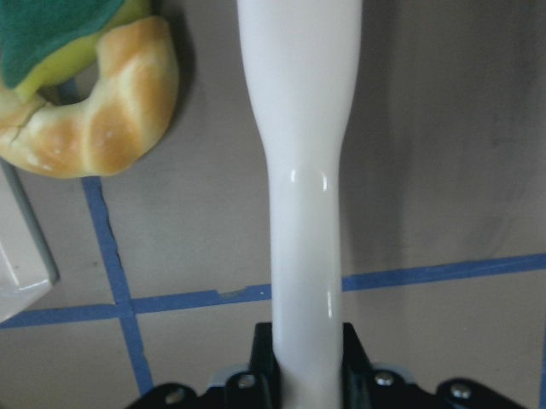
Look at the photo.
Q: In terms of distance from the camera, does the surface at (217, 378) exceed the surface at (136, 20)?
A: yes
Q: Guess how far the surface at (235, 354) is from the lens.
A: ~23.3 centimetres
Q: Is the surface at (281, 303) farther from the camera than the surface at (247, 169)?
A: no
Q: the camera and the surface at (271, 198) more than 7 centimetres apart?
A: yes
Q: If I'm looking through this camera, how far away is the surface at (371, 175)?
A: ~20.2 centimetres
